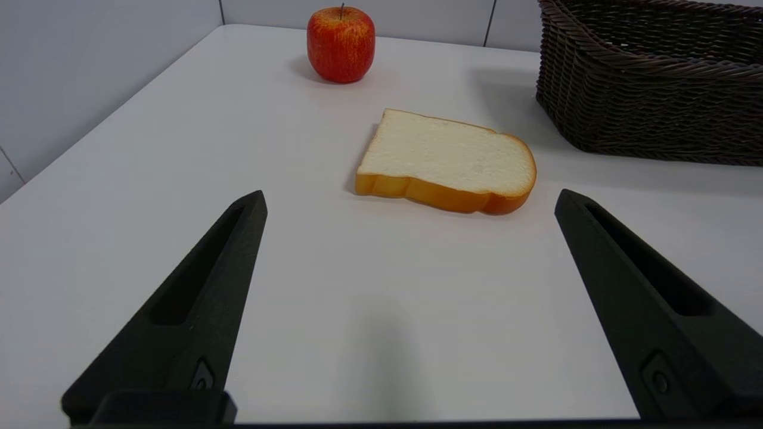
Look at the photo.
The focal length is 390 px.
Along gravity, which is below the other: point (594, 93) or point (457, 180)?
point (457, 180)
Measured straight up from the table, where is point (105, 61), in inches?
1.3
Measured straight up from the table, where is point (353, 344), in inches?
0.0
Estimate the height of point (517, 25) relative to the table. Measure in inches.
1.3
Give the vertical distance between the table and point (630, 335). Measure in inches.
4.3
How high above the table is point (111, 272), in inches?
0.0
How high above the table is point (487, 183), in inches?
0.7
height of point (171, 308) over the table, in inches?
4.3
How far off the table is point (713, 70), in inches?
3.8
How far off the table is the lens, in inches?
7.1
